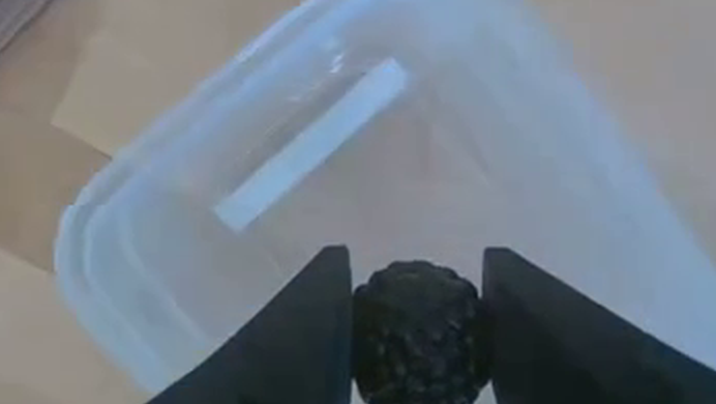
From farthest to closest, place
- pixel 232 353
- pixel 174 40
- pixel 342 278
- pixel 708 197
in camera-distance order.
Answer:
pixel 708 197 → pixel 174 40 → pixel 342 278 → pixel 232 353

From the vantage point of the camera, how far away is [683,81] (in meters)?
0.24

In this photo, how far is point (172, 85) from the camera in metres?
0.23

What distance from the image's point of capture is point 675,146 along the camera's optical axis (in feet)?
0.80

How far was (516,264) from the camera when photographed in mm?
102

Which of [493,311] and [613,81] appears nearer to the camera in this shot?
[493,311]

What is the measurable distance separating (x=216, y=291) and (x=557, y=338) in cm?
18.1

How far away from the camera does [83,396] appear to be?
0.810ft

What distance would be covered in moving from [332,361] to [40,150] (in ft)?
0.60

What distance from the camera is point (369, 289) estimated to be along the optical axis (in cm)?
10.3

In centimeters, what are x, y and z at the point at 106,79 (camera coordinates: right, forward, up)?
(-8.4, 22.5, 4.1)

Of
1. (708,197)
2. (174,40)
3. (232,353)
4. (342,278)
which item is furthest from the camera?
(708,197)

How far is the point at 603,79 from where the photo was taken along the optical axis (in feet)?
0.78

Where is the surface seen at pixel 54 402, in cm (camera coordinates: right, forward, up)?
(-11.0, 24.7, -7.3)

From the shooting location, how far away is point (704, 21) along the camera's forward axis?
23.4cm

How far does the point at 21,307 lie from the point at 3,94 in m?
0.07

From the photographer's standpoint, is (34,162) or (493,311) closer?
(493,311)

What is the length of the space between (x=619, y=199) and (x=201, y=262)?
15.2 centimetres

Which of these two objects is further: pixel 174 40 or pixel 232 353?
pixel 174 40

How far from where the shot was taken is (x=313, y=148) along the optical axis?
0.23m

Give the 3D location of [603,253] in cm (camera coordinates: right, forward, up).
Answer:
(9.1, 25.0, -1.9)
